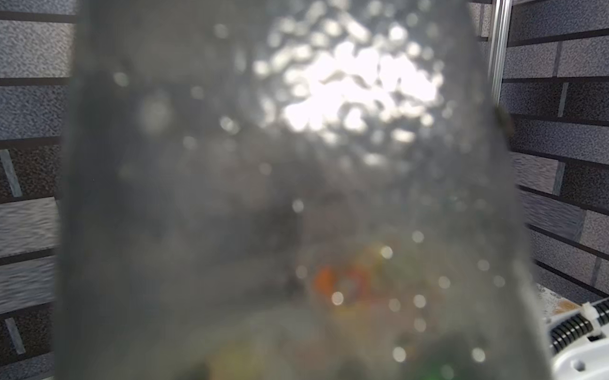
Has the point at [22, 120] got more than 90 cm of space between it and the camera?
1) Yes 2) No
2) No
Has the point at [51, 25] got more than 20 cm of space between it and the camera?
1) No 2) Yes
2) Yes
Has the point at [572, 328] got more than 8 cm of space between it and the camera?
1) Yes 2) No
1) Yes
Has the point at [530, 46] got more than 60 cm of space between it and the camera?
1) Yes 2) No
1) Yes
